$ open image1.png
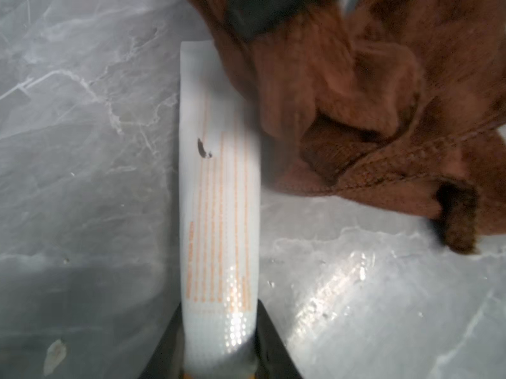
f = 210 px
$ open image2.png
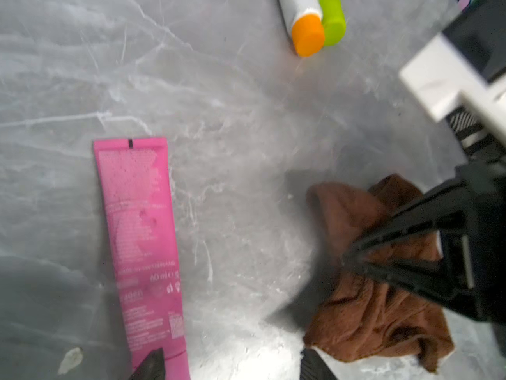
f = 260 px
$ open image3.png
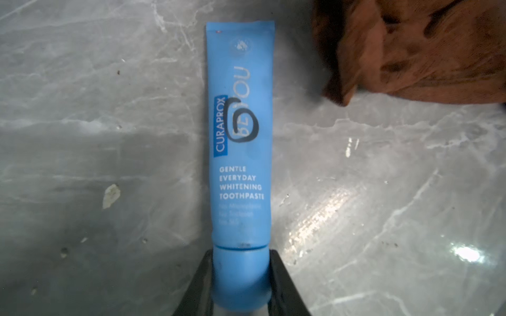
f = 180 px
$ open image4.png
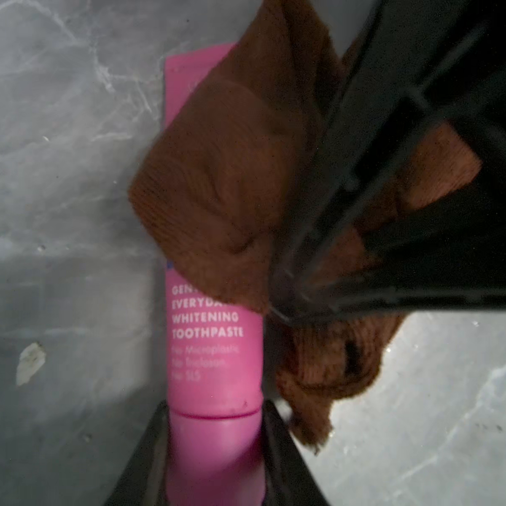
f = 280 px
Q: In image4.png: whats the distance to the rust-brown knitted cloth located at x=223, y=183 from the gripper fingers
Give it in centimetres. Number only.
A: 7.1
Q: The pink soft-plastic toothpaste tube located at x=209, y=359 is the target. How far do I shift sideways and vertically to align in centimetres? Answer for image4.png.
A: 0.4 to the left, then 2.5 up
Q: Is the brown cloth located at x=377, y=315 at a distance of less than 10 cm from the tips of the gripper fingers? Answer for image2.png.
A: no
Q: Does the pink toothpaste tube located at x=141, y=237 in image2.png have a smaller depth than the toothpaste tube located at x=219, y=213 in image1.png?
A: no
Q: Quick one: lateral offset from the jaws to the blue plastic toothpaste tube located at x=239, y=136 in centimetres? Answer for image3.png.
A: 0.4 to the left
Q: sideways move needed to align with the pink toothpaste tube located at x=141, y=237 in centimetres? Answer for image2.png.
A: 5.8 to the left
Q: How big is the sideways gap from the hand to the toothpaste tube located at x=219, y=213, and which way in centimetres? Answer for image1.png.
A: 0.3 to the left
